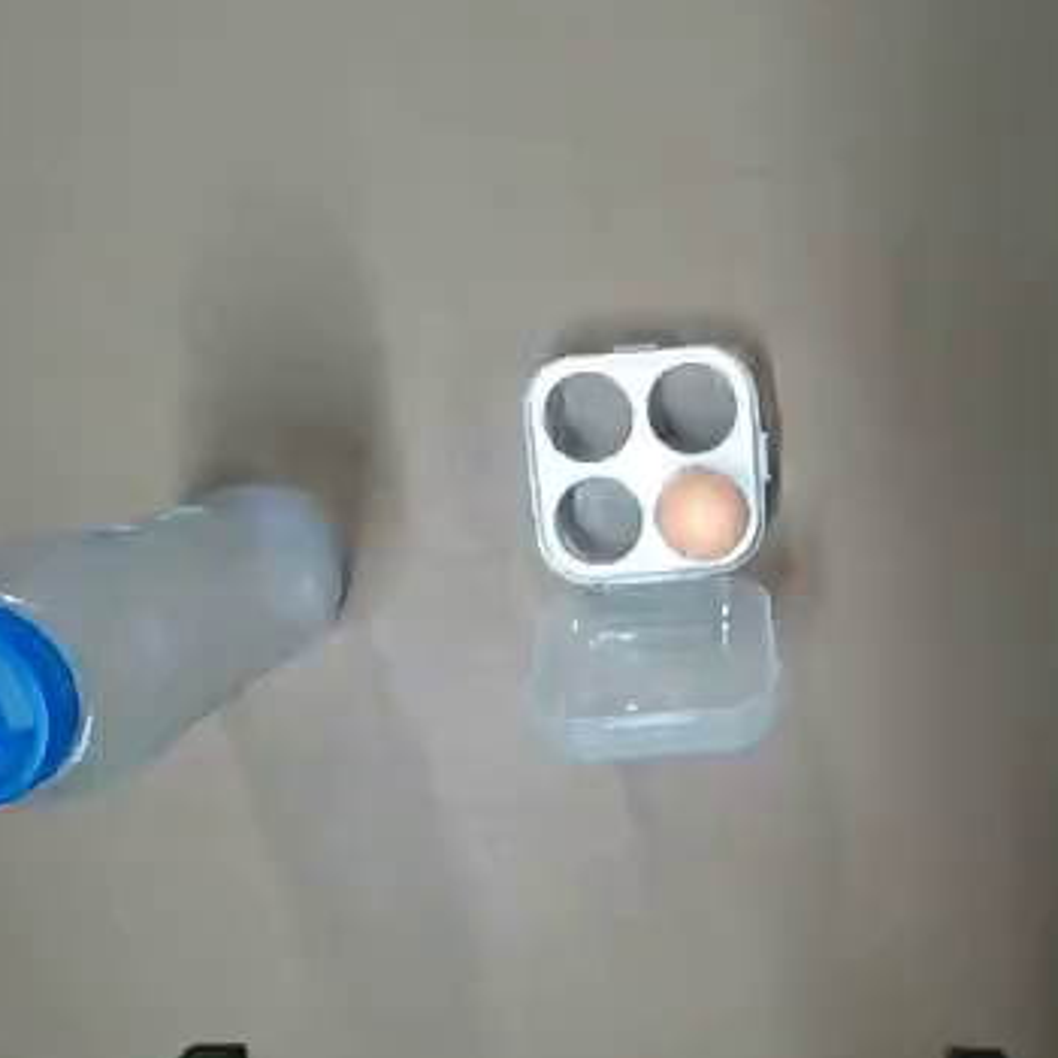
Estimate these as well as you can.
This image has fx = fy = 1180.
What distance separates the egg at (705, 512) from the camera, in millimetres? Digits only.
509
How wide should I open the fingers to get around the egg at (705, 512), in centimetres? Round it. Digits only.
4
